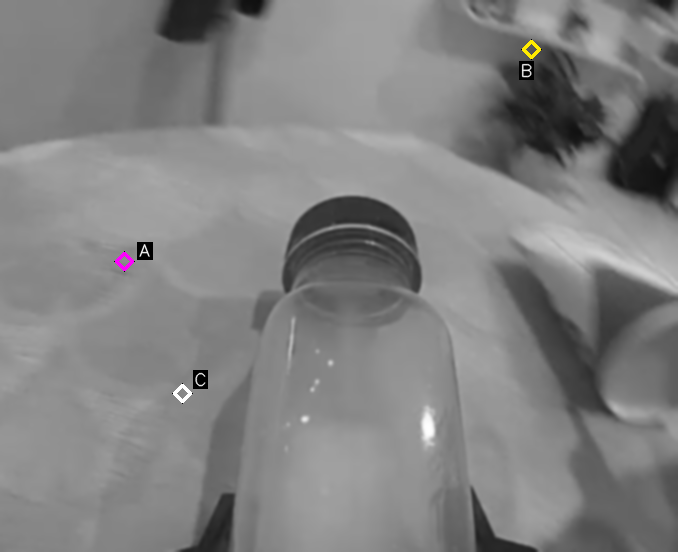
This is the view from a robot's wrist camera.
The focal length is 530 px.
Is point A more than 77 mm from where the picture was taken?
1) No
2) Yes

2

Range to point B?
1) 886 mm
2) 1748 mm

2

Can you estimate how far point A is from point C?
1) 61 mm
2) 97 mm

1

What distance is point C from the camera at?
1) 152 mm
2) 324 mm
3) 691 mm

1

